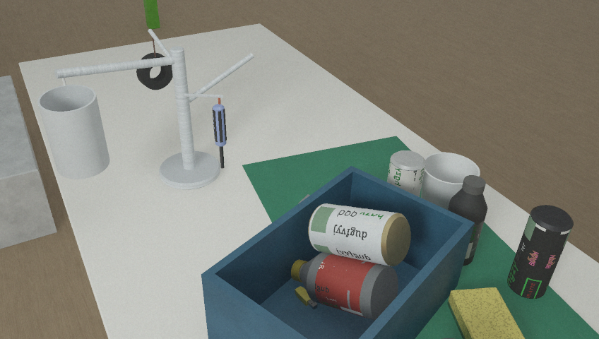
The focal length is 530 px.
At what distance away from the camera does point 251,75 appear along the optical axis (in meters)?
1.347

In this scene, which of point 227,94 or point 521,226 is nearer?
point 521,226

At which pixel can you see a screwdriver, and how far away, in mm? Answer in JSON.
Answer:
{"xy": [220, 129], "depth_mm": 815}

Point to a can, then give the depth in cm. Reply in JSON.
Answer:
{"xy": [539, 251], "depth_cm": 70.3}

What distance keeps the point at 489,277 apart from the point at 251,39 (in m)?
1.024

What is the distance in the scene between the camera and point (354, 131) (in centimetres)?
113.4

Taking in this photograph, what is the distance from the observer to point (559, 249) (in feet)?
2.293

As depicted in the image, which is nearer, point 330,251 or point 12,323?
point 330,251

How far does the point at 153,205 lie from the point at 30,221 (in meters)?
1.202

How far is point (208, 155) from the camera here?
101.5 centimetres

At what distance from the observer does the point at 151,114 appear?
1.168m

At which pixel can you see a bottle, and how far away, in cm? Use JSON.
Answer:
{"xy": [347, 284], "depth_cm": 66.4}

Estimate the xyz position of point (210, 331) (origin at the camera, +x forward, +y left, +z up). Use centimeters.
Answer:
(66.7, 11.2, -20.3)

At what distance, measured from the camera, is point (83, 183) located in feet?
3.136

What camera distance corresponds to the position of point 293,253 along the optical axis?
2.451 feet

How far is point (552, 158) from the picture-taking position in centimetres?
246.2

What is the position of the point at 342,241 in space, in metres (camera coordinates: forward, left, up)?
(0.669, -0.055, -0.090)

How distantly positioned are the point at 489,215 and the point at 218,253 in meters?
0.462

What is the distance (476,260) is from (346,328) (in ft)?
0.817

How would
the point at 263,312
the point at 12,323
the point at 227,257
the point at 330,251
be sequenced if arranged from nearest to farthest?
the point at 263,312 < the point at 227,257 < the point at 330,251 < the point at 12,323
